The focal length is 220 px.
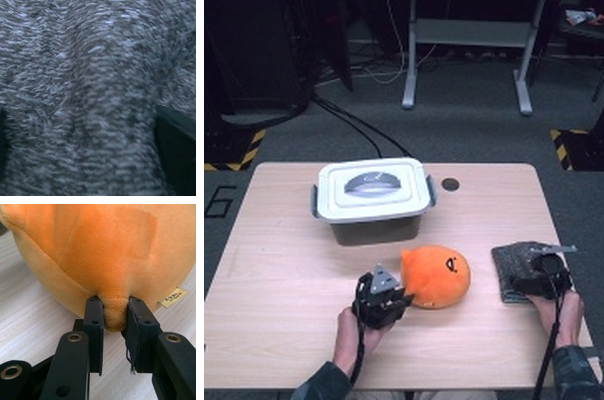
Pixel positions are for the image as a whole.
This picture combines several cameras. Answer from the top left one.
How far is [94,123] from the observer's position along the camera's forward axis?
7.7 centimetres

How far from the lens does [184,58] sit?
0.109 meters

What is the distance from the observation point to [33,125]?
8.9cm

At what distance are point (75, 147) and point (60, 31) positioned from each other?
58 mm

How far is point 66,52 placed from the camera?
0.100 metres

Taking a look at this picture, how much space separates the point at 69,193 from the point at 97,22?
0.217ft

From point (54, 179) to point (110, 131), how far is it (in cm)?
2.8

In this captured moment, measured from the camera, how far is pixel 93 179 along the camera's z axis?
2.90 inches

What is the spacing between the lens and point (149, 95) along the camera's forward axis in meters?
0.088

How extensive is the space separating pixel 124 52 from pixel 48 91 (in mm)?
35

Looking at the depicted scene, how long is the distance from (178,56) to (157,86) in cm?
2.0

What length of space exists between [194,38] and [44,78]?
0.232 ft

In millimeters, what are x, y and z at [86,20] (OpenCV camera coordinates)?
(-5, -33, 94)

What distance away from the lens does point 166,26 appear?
9.8cm

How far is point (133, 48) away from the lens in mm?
86

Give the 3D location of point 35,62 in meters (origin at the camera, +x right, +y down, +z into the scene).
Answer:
(-0.029, -0.017, 0.099)

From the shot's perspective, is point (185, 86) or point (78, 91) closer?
point (78, 91)

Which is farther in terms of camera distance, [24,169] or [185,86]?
[185,86]

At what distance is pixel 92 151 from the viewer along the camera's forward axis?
7.6cm

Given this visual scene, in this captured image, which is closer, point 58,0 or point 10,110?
point 10,110

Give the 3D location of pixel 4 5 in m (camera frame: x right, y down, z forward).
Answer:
(-0.051, -0.050, 0.113)
